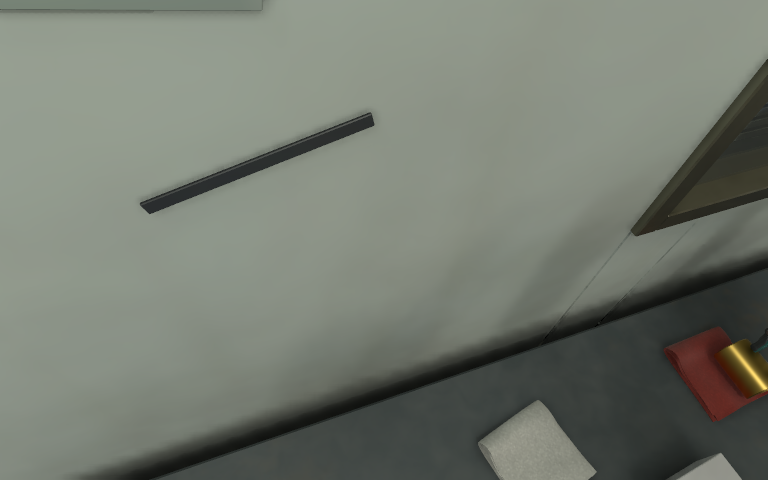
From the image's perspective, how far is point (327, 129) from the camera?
1.111ft

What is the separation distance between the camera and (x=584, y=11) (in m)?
0.336

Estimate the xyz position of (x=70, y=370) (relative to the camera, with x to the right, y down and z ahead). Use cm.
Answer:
(-30.3, 12.6, 47.4)

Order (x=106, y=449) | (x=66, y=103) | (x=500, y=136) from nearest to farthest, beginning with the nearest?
(x=66, y=103) → (x=500, y=136) → (x=106, y=449)

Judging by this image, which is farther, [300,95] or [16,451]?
[16,451]

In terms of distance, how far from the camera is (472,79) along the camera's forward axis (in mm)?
350

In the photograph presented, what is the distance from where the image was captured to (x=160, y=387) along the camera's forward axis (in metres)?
0.569

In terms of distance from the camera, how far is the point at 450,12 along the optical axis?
0.983 feet

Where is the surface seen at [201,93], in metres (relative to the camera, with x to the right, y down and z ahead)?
(-0.106, -0.085, 0.285)

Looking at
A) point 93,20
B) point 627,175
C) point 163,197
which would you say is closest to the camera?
point 93,20

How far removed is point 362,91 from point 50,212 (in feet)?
0.710

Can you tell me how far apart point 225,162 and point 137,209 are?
0.071 m

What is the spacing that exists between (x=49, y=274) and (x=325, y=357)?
375 mm

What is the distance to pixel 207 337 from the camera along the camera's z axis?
0.514 meters

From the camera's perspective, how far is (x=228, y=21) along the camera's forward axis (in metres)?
0.257

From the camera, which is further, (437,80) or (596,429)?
(596,429)

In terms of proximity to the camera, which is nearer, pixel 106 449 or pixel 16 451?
pixel 16 451

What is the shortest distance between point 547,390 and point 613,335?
17.2cm

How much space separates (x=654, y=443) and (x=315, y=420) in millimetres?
561

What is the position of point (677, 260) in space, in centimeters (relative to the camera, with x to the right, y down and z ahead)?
(52.1, 3.6, 87.1)

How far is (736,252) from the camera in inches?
37.96

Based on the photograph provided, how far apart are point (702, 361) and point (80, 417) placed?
0.942m

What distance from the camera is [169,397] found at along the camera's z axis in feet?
1.965
